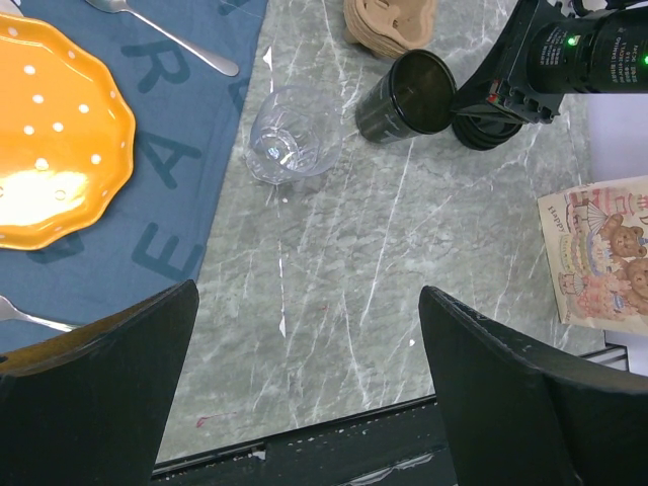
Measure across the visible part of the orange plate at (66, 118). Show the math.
True span ≈ 16.9 cm
Edge pixels: (67, 38), (67, 233)
Span in the image = 233 − 38 = 195 px
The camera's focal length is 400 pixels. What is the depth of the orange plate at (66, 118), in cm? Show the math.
Distance from the camera = focal length × true span / span in the image = 400 × 16.9 / 195 = 34.7 cm
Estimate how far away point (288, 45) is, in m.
0.457
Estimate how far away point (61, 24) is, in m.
0.353
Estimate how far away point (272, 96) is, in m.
0.442
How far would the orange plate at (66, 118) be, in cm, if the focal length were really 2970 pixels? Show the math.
Distance from the camera = focal length × true span / span in the image = 2970 × 16.9 / 195 = 257.4 cm
